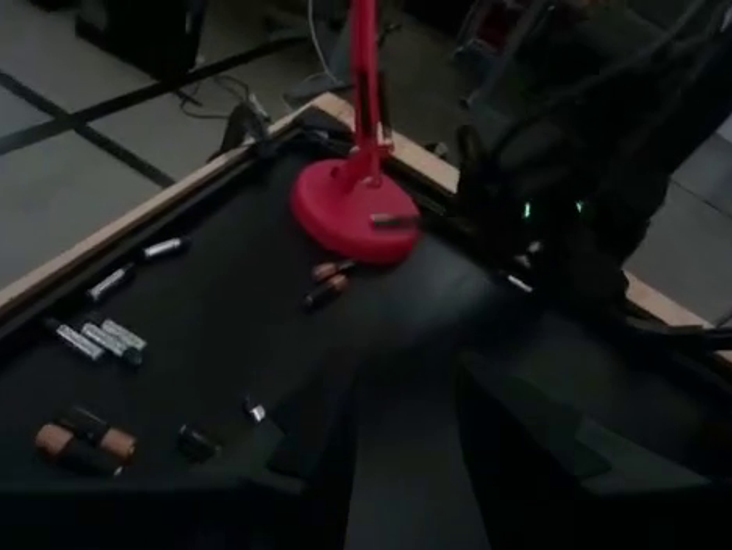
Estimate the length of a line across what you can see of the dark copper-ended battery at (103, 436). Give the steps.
Real size: about 4.8 cm
Endpoints: (63, 413), (133, 453)
Size in pixels = sqrt((133 - 63)^2 + (453 - 413)^2) = 81 px
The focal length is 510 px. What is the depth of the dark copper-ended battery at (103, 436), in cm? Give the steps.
Distance from the camera = focal length * real size / size in pixels = 510 * 4.8 / 81 = 30.2 cm
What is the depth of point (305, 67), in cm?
276.2
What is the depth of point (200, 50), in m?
2.415
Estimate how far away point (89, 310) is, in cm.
35.7
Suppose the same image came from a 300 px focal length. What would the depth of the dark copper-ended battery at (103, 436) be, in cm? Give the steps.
Distance from the camera = focal length * real size / size in pixels = 300 * 4.8 / 81 = 17.8 cm
